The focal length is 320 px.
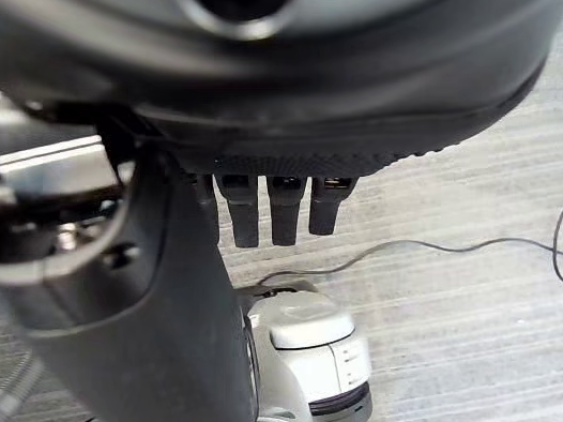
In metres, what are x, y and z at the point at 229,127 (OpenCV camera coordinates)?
(-0.010, -0.016, 0.064)

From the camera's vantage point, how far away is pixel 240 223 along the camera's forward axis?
16.1cm

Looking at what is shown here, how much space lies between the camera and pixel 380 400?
1.943ft

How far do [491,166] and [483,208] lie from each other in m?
0.080

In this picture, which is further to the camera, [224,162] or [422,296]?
[422,296]

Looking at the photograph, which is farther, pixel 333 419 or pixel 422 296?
pixel 422 296

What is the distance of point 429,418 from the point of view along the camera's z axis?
59.2cm

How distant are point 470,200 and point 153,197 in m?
0.658

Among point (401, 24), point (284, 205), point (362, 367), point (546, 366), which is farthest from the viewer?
point (546, 366)

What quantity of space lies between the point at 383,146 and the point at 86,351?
73 millimetres

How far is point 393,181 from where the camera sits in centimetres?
60.7

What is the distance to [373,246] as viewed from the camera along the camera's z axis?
0.599 m

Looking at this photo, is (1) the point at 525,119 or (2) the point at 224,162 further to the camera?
(1) the point at 525,119

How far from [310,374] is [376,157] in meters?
0.243

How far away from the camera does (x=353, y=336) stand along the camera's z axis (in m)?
0.293

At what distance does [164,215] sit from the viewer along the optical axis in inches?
2.42

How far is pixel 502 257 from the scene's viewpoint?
0.603m

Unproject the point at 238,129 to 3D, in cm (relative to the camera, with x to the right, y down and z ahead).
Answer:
(-0.9, -1.6, 6.5)

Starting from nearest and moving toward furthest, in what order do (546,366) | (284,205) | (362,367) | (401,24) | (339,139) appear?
1. (401,24)
2. (339,139)
3. (284,205)
4. (362,367)
5. (546,366)

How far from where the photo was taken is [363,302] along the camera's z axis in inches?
23.40

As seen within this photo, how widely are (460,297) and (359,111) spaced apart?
2.129 feet

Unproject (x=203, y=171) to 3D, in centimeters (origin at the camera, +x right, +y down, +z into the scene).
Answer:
(-2.3, -1.2, 9.6)

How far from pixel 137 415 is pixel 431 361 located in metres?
0.649
